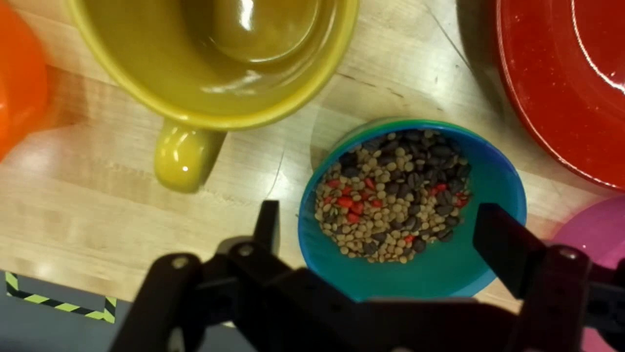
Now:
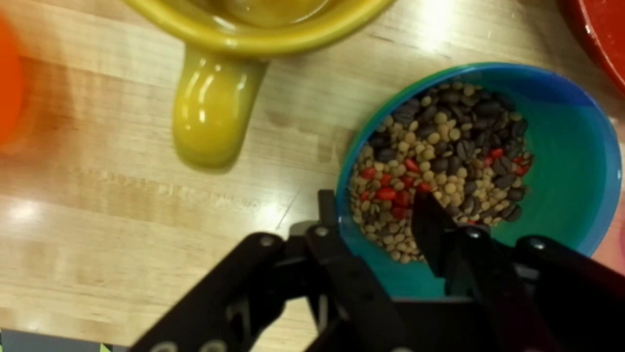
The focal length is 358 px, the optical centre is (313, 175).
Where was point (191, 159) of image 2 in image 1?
[167, 185]
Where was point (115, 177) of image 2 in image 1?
[120, 167]
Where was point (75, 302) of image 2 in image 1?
[83, 261]
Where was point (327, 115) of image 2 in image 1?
[297, 134]
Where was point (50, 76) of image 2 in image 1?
[69, 82]
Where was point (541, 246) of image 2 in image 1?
on the gripper
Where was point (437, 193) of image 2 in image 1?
[386, 209]
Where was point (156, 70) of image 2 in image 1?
hidden
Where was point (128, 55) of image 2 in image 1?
hidden
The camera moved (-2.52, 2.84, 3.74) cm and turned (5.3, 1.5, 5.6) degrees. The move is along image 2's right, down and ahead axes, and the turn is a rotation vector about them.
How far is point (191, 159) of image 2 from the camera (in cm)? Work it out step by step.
Same point in image 1: (167, 185)
Lens distortion: small
With the camera's turn undone = (167, 185) rotated by (-5.3, -1.5, -5.6) degrees = (158, 234)
Parallax in y = 234 - 159 = 75 px
Pixels from centre = 234 - 175 = 59 px
Depth = (focal length · move down - pixels from centre · move ahead) / parallax = (358 · 2.84 - 59 · 3.74) / 75 = (1016.72 - 220.66) / 75 = 796.06 / 75 = 10.6 cm
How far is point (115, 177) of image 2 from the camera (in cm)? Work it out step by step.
Same point in image 1: (120, 167)
Lens distortion: small
With the camera's turn undone = (120, 167) rotated by (-5.3, -1.5, -5.6) degrees = (109, 220)
Parallax in y = 220 - 177 = 43 px
Pixels from centre = 220 - 175 = 45 px
Depth = (focal length · move down - pixels from centre · move ahead) / parallax = (358 · 2.84 - 45 · 3.74) / 43 = (1016.72 - 168.3) / 43 = 848.42 / 43 = 19.7 cm
